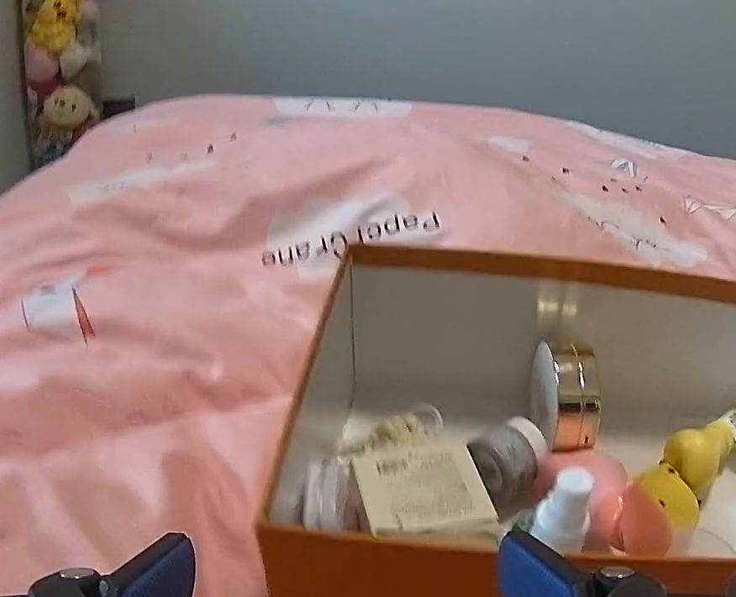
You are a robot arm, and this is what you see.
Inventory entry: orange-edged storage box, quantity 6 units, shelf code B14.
Tell me the distance from the camera to the gold-rimmed round tin seen at <574, 389>. Answer: Roughly 34.4 cm.
Q: distance between the beige card seen at <419, 494> and the surface at <364, 573>? Answer: Roughly 11.7 cm.
does the camera sit more than 100 cm from the surface at <7, 201>
True or false? Answer: False.
Guess how far the white spray bottle seen at <560, 510> is from the lens. Answer: Roughly 21.5 cm.
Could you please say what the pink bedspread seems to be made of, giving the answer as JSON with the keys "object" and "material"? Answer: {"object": "pink bedspread", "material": "fabric"}
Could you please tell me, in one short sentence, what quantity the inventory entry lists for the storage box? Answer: The entry lists a quantity of 6 units.
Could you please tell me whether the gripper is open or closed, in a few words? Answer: The gripper is open.
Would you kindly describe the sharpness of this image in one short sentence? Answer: The image is somewhat soft and blurry.
